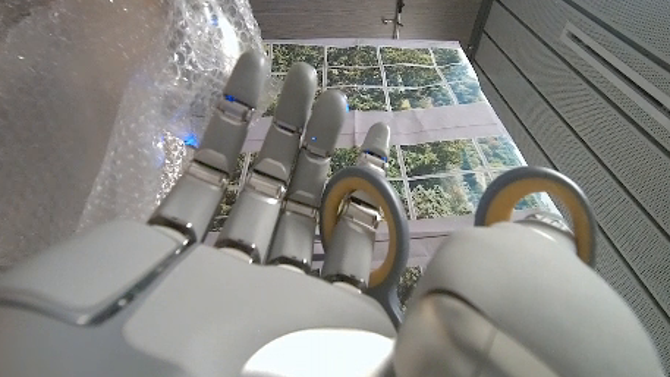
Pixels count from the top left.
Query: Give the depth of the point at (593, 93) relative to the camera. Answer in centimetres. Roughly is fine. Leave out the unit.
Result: 137
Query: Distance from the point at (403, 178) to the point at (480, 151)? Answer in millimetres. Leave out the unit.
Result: 207
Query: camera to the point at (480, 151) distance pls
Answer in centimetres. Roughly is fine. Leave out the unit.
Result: 81
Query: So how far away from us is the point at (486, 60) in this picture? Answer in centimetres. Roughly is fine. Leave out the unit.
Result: 219
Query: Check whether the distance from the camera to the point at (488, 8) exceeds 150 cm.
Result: yes
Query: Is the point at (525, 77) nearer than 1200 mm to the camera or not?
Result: no
